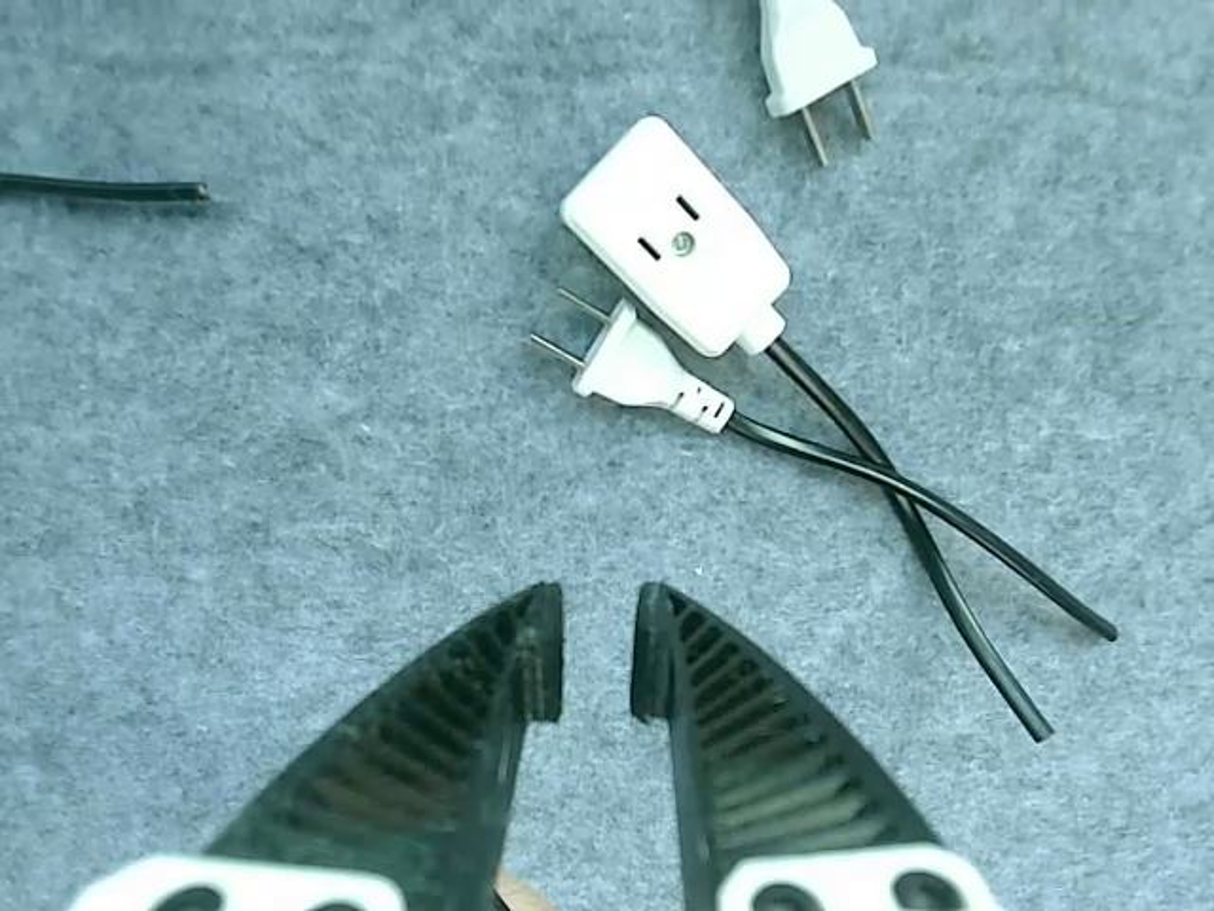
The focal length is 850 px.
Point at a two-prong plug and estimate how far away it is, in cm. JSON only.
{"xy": [630, 369], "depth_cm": 20.3}
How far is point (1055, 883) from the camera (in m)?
0.261
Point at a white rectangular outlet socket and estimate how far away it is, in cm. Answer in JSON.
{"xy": [651, 209], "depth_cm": 18.6}
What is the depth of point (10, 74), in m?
0.188
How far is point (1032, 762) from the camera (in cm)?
25.1
